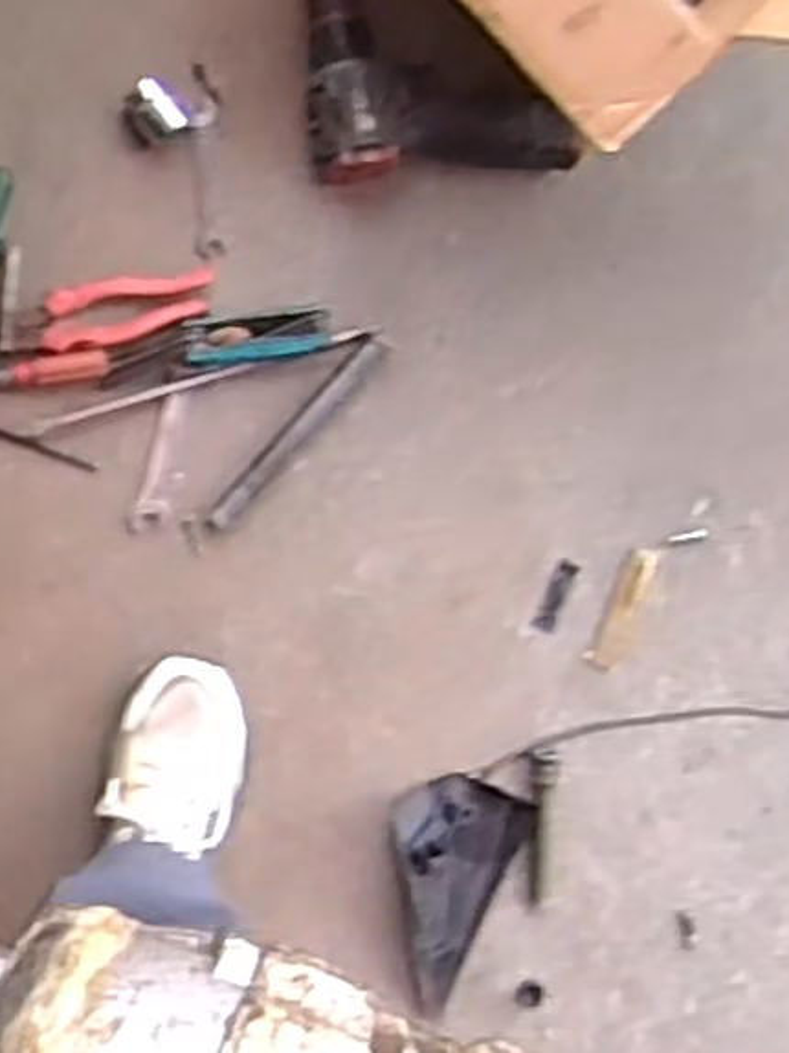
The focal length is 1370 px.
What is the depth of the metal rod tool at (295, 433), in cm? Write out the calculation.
Edges: (383, 338), (209, 529)
Actual size across the view: about 19.3 cm
Apparent size = sqrt((383 - 209)^2 + (529 - 338)^2) = 258 px
Depth = focal length * actual size / apparent size = 1370 * 19.3 / 258 = 102.5 cm
